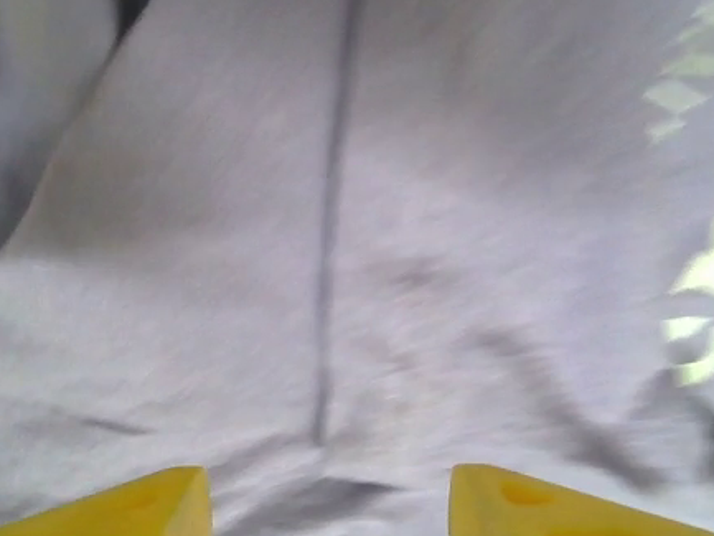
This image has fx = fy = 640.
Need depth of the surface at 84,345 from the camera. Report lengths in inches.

5.7

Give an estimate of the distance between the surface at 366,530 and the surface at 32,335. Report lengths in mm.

112

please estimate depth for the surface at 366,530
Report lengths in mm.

193

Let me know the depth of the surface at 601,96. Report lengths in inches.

5.1

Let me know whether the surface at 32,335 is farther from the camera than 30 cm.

no

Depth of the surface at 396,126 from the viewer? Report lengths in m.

0.126

